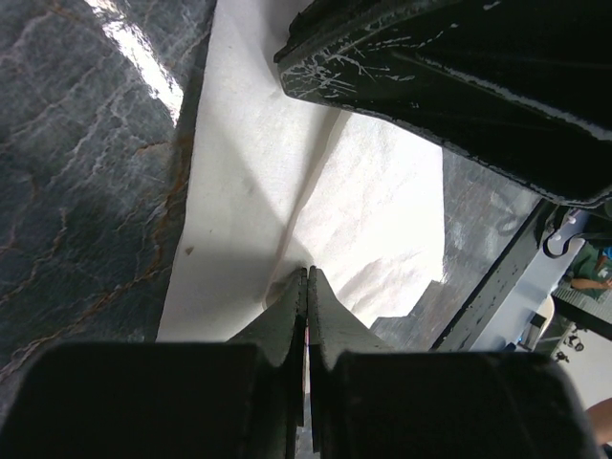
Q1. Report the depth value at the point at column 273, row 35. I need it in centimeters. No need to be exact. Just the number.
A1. 10

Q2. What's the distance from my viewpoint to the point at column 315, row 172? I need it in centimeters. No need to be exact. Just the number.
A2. 13

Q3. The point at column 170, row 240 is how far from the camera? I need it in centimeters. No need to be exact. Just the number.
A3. 10

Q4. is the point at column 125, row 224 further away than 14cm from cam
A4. no

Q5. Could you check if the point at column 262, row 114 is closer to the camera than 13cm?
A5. yes

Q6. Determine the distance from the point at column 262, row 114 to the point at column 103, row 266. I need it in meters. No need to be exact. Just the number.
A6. 0.06

